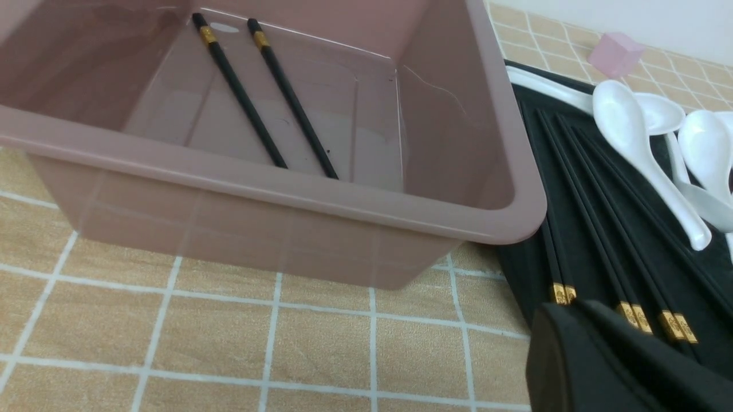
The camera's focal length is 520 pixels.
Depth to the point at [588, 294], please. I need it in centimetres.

Around 30.7 cm

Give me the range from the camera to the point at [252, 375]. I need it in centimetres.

Around 22.2 cm

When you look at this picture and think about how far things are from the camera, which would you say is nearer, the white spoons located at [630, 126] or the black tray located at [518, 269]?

The black tray

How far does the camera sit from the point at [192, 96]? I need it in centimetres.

Around 33.8 cm

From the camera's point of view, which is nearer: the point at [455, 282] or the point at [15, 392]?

The point at [15, 392]

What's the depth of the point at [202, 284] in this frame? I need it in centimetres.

Around 24.5 cm

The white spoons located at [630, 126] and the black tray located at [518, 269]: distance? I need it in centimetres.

Around 21.9 cm

